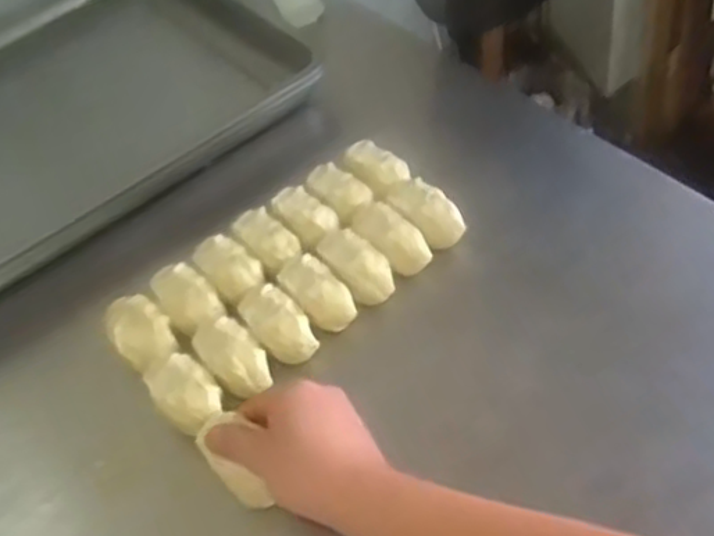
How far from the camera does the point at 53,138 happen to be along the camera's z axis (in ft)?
3.79

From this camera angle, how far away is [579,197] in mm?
789

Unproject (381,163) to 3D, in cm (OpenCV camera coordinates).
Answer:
(2.3, -9.5, 79.8)

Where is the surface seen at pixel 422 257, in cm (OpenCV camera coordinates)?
(5.6, -0.9, 74.2)

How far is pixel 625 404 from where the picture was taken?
2.073 feet

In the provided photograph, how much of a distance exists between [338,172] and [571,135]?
0.23 meters

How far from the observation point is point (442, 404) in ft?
2.25

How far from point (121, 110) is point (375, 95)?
406 mm

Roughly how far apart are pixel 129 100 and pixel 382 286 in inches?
23.65

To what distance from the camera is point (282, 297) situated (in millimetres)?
722

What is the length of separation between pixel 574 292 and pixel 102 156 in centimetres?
71.5

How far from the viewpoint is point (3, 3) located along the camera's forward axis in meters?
1.05

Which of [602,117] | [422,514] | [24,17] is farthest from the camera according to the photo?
[602,117]

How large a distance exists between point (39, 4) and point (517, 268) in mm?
684

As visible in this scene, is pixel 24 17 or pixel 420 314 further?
pixel 24 17

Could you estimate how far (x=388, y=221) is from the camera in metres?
0.75

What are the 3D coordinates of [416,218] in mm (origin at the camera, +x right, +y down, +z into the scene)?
(51, -42, 754)

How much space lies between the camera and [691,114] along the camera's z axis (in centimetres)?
157.5

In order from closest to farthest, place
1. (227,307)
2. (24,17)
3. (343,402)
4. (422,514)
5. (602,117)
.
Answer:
(422,514) < (343,402) < (227,307) < (24,17) < (602,117)

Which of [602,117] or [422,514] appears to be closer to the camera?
[422,514]

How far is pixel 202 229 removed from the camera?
0.90 metres

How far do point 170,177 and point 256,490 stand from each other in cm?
38.6
